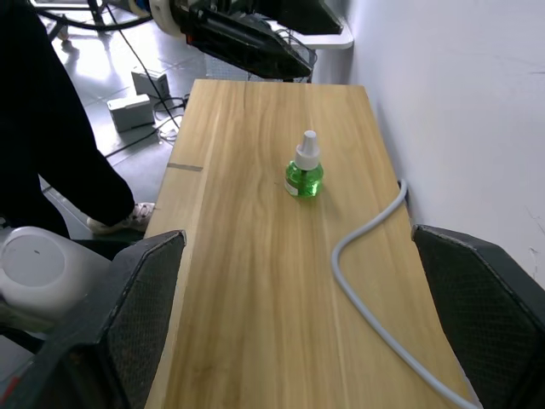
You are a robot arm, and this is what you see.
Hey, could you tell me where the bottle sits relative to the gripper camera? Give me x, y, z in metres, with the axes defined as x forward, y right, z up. (0.367, 0.034, 0.035)
